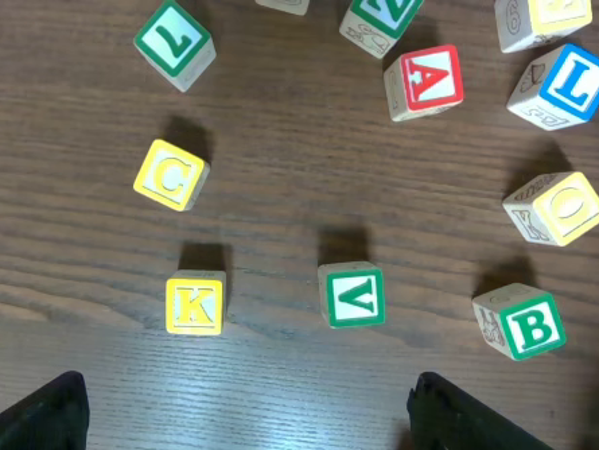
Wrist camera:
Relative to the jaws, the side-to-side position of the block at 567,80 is 6.4 inches to the right.
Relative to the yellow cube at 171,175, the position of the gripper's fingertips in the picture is lower.
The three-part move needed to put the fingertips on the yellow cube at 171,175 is 1.5 inches to the left, 0.1 inches up and 5.9 inches forward.
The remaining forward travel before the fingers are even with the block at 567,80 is 6.4 inches.
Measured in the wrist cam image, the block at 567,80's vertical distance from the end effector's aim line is 2.0 inches up.
